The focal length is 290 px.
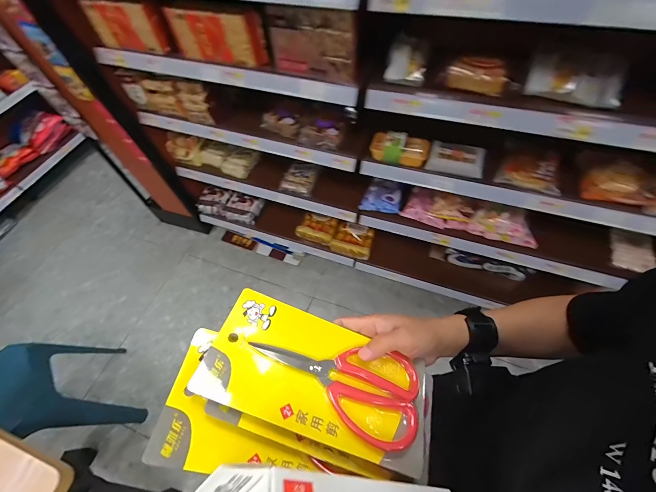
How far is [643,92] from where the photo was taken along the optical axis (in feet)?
1.792

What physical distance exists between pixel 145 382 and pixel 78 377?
0.273 meters

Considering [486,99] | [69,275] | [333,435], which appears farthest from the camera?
[69,275]

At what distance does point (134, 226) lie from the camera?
1.788 m

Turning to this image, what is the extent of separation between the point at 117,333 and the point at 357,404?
1596 mm

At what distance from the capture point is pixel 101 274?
1.607 metres

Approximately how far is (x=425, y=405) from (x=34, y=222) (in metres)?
2.520

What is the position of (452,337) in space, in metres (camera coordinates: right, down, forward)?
(0.138, 0.102, 0.318)

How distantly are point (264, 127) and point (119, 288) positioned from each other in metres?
1.266

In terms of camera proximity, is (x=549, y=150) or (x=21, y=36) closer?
(x=549, y=150)

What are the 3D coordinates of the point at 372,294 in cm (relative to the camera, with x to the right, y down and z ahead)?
(22.5, 24.3, 144.1)

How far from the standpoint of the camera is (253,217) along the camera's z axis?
1.488m

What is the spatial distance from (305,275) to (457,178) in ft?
3.058

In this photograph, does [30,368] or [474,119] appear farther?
[30,368]

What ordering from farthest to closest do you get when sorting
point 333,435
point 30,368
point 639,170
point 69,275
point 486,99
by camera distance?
point 69,275
point 30,368
point 639,170
point 486,99
point 333,435

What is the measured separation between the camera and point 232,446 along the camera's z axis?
0.808ft

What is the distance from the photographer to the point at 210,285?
150.2 cm

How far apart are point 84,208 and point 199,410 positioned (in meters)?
2.283

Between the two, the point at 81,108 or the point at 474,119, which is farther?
the point at 81,108

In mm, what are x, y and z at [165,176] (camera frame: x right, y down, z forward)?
(-751, -323, 1324)

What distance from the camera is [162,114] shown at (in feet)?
3.495

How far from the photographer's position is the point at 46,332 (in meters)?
1.390

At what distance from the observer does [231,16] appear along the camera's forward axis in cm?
70.3
